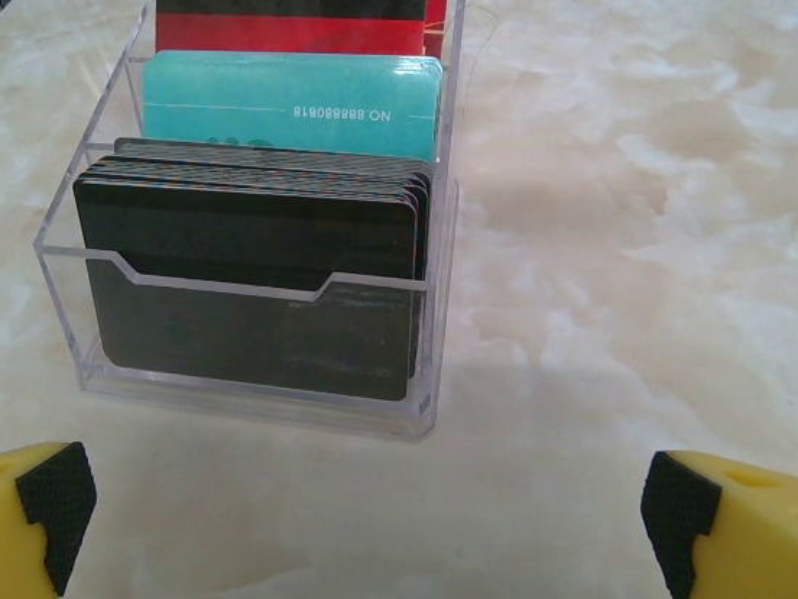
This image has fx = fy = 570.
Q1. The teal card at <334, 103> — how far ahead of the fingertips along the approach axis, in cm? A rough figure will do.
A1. 9 cm

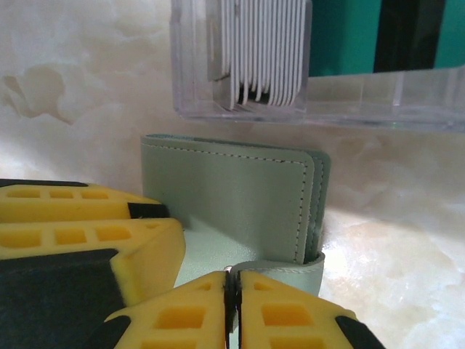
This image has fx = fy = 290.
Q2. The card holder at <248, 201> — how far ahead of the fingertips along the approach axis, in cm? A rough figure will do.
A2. 2 cm

